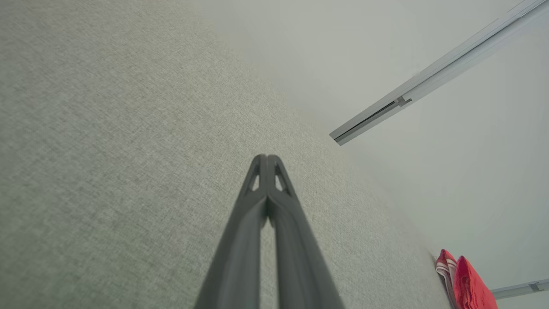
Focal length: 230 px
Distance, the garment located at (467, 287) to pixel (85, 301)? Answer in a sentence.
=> My estimate is 0.547m.
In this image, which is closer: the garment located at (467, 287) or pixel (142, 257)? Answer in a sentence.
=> The closer one is pixel (142, 257).
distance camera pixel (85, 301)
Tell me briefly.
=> Around 0.105m.
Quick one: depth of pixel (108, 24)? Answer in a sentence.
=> That's 0.197m.
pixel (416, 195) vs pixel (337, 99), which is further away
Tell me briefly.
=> Looks like pixel (416, 195).
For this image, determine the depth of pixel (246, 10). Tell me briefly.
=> 0.607m or so.
